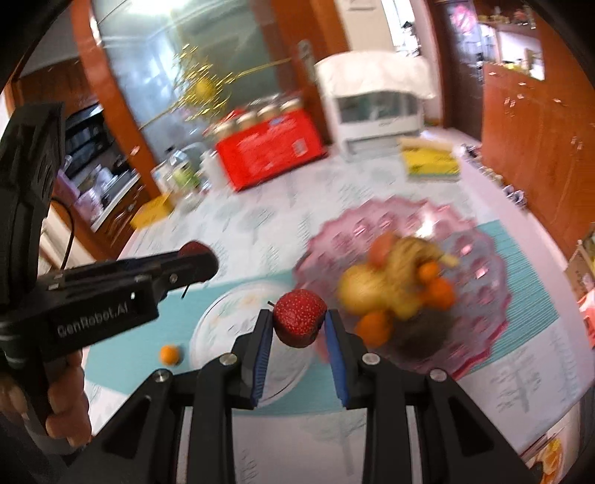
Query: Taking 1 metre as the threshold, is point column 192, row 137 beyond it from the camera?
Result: No.
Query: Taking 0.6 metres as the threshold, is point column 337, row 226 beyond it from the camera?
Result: No.
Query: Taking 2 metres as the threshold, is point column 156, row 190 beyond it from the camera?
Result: No.
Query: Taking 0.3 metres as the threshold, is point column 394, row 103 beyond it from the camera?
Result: Yes.
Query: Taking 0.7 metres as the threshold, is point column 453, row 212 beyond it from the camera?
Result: No.
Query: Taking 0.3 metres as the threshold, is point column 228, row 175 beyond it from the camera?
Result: Yes.
